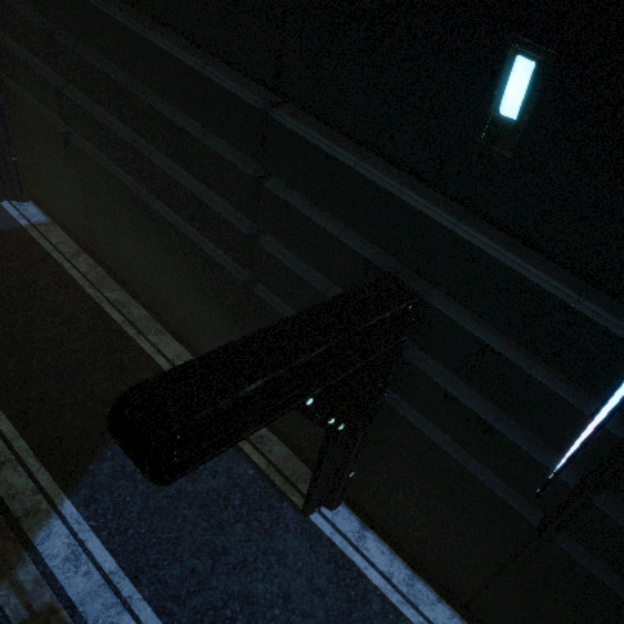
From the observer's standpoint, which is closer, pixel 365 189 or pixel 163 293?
pixel 365 189

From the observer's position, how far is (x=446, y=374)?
20.4 ft

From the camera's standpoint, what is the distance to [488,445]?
592 cm

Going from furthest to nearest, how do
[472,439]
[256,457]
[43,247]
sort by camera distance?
[43,247], [256,457], [472,439]

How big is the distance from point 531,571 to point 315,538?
368 cm

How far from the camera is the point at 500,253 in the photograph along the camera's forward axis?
5066mm

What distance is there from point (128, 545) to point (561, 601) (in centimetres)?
665

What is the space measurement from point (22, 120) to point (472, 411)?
12683 millimetres

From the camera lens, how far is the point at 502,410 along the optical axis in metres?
5.59

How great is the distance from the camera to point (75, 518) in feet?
26.6

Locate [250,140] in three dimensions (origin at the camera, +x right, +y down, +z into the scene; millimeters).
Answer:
(-788, -2340, 7338)

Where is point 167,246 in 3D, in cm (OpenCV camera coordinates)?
(-272, -121, 1020)

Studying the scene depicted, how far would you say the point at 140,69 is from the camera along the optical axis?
8740 mm

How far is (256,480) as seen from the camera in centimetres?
908

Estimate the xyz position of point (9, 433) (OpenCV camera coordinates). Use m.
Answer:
(-5.24, 2.20, 9.18)

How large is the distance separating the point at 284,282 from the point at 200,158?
7.88 ft

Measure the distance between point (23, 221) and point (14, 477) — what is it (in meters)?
7.99

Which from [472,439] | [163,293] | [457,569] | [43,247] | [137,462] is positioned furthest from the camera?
[43,247]

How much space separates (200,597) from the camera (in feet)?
24.1

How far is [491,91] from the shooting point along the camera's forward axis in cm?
483

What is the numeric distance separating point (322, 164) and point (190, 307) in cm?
548

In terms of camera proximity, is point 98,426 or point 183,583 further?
point 98,426

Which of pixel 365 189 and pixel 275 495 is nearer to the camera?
pixel 365 189
